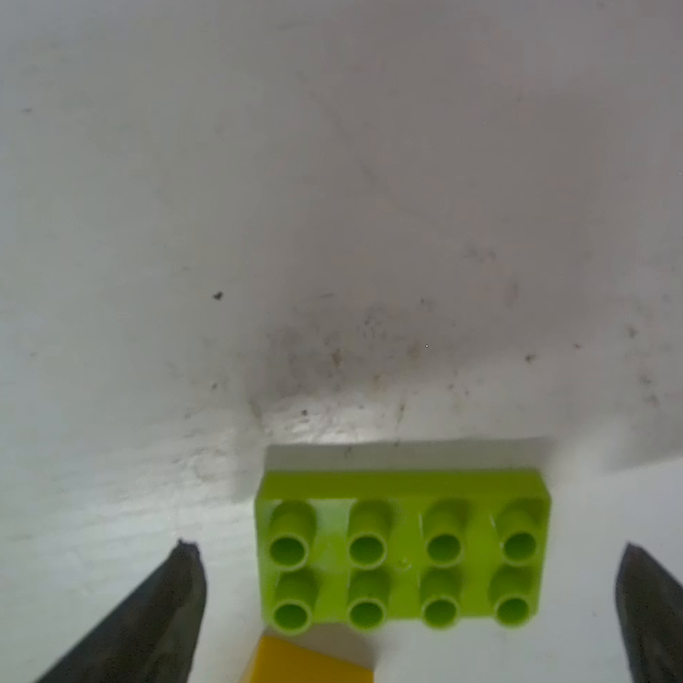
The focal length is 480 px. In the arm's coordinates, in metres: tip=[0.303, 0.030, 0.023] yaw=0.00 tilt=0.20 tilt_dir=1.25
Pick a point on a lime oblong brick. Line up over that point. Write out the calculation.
Lime oblong brick: at (403, 550)
Going straight down, the gripper lands at: (401, 539)
Offset right in the picture ≈ 0.000 m
Offset up in the picture ≈ -0.003 m
Picture right, in the arm's axes = (cos(yaw), sin(yaw)) = (cos(0.00), sin(0.00)) = (1.000, 0.000)
Picture up, in the arm's axes = (-sin(yaw), cos(yaw)) = (0.000, 1.000)
Move = offset right × picture right + offset up × picture up = 0.000 × (1.000, 0.000) + (-0.003) × (0.000, 1.000) = (0.000, -0.003) m
New position = tip + move = (0.303, 0.030) + (0.000, -0.003) = (0.303, 0.027) m
Length of the move = √(0.000² + (-0.003)²) = 0.003 m
Lined up already (within 0.02 m)? 0.003 < 0.02, so yes
